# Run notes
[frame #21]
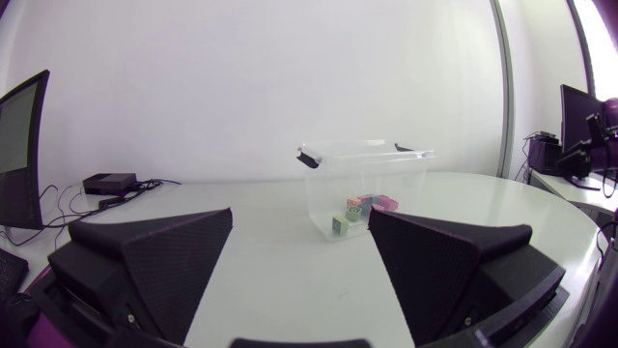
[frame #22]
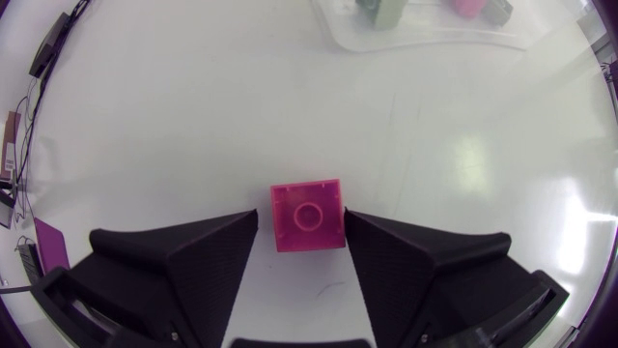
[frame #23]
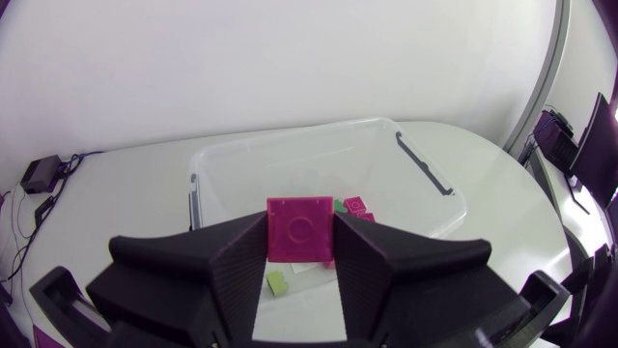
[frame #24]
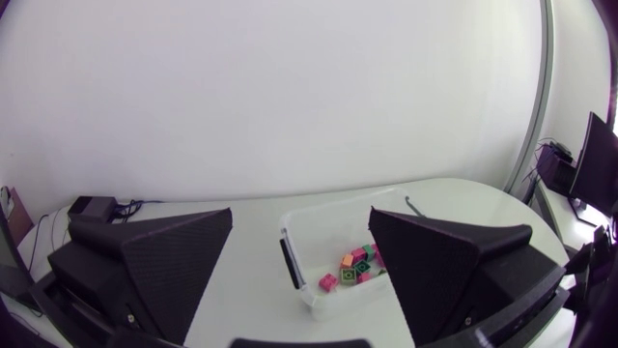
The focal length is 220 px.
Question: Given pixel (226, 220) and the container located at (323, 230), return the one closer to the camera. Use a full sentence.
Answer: Of pixel (226, 220) and the container located at (323, 230), the one in front from the camera's view is pixel (226, 220).

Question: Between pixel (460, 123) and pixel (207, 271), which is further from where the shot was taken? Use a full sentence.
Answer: Between pixel (460, 123) and pixel (207, 271), the one that lies farther from the camera is pixel (460, 123).

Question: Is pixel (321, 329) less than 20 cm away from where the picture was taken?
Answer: No

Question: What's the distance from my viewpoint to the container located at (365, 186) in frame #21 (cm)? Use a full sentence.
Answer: From the lens, the container located at (365, 186) in frame #21 is about 38.9 cm away.

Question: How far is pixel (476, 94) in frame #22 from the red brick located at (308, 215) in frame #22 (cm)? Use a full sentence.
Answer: The real-world distance between pixel (476, 94) in frame #22 and the red brick located at (308, 215) in frame #22 is approximately 14.1 cm.

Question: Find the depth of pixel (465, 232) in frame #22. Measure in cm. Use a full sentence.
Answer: The distance from the camera to pixel (465, 232) in frame #22 is 10.3 cm.

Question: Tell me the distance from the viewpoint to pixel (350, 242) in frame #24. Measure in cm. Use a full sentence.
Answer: From where the picture was taken, pixel (350, 242) in frame #24 is about 47.2 cm away.

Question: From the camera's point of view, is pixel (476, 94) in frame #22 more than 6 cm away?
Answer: Yes

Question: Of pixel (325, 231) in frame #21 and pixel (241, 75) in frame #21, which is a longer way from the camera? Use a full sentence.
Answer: Checking pixel (325, 231) in frame #21 against pixel (241, 75) in frame #21, the farther from the camera turns out to be pixel (241, 75) in frame #21.

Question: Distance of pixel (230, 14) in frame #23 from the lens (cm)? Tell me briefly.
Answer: The scene depth at pixel (230, 14) in frame #23 is 35.8 cm.

